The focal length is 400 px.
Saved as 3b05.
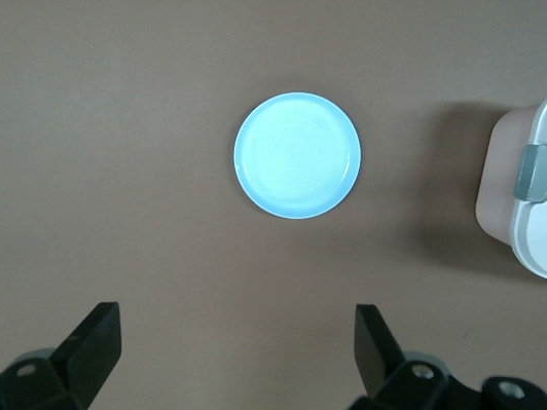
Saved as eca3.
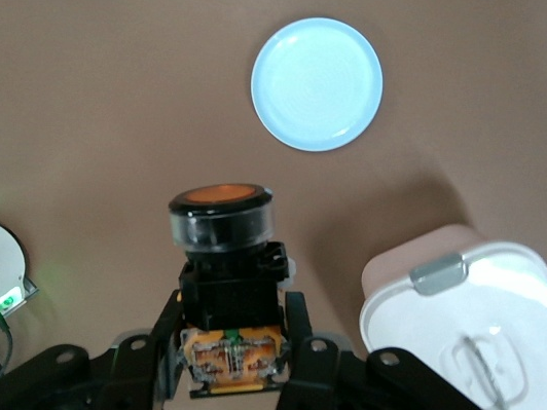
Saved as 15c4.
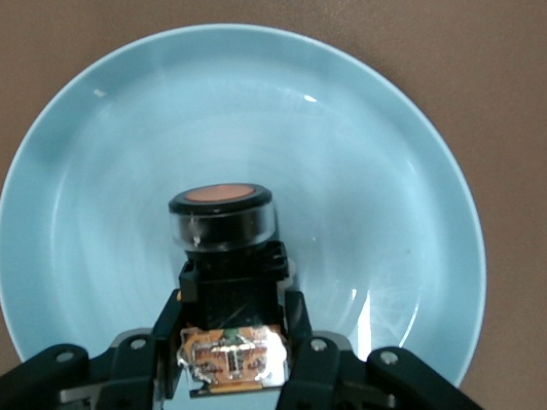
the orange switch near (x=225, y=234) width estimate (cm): 3.3
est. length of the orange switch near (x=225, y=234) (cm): 7.2
